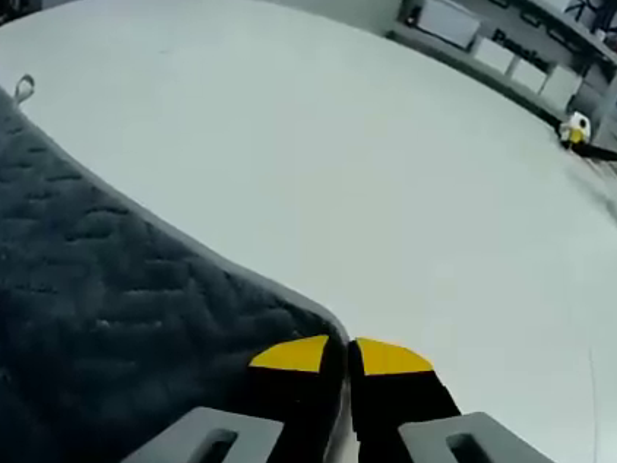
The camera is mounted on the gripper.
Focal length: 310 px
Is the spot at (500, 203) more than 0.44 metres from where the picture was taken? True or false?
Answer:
False.
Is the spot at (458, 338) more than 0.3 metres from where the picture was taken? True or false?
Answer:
False.
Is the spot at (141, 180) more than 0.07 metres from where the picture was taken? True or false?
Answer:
True.
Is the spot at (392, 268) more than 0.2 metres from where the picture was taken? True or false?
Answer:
False.
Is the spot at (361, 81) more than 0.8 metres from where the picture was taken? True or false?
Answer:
False.
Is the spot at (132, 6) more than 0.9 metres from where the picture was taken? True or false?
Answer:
False.
